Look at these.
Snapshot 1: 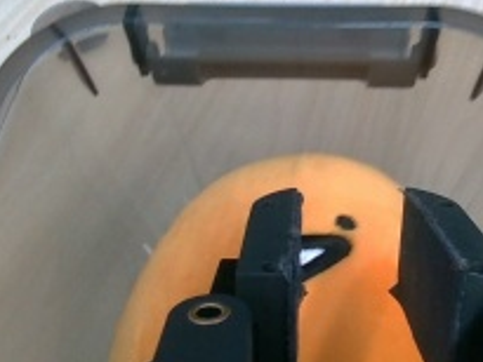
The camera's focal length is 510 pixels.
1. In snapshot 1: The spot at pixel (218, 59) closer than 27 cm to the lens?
Yes
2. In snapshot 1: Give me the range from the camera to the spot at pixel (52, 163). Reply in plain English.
Looks like 17.5 cm.
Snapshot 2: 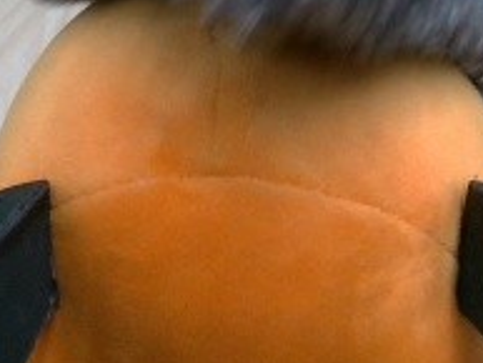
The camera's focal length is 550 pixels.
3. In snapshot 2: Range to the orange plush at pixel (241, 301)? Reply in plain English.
Roughly 8.7 cm from the viewpoint.
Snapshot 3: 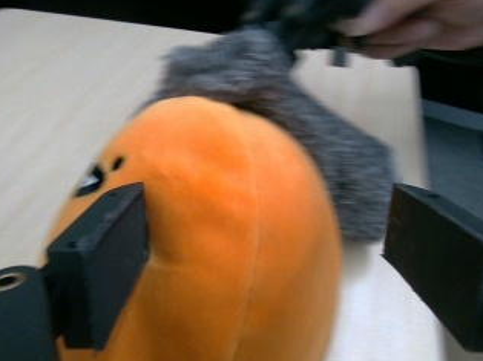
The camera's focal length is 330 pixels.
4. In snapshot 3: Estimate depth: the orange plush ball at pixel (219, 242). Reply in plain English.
9.9 cm from the camera.
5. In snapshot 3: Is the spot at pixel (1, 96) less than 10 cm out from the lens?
No
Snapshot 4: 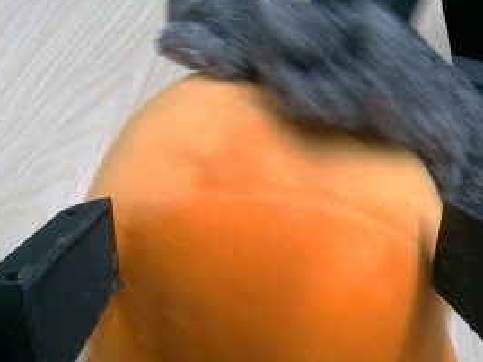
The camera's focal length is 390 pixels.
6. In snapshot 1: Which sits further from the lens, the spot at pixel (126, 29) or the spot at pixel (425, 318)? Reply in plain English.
The spot at pixel (126, 29) is more distant.
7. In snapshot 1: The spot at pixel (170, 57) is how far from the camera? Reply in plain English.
17.7 cm.
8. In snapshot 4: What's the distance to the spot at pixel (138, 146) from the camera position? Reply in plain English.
Maybe 10.9 cm.
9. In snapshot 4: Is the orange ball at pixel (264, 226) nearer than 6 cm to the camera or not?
No
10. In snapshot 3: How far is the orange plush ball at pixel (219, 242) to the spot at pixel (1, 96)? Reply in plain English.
roughly 35.8 cm
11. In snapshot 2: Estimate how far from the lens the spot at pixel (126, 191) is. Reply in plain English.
9.0 cm.
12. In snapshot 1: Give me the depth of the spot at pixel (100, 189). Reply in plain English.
Approximately 20.8 cm.
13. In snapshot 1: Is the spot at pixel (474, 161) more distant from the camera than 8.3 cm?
Yes
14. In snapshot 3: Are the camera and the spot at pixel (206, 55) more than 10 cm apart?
Yes
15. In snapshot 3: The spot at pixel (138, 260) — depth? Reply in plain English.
8.2 cm, roughly.
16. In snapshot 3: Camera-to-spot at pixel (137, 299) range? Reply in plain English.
8.8 cm, roughly.
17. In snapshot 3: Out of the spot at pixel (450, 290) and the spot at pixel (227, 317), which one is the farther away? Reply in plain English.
Probably the spot at pixel (227, 317).
